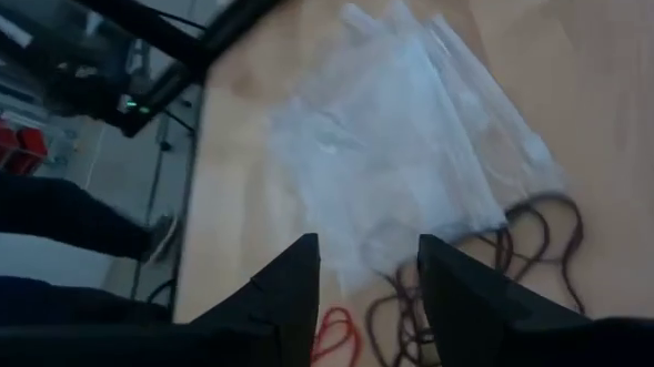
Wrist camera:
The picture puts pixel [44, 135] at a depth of 343.9 centimeters.
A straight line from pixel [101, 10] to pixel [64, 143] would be 384.0 centimeters long.
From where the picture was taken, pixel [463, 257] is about 8.3 centimeters away.
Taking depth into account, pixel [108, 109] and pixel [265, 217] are 50.1 centimeters apart.
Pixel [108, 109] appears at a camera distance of 66.1 centimeters.
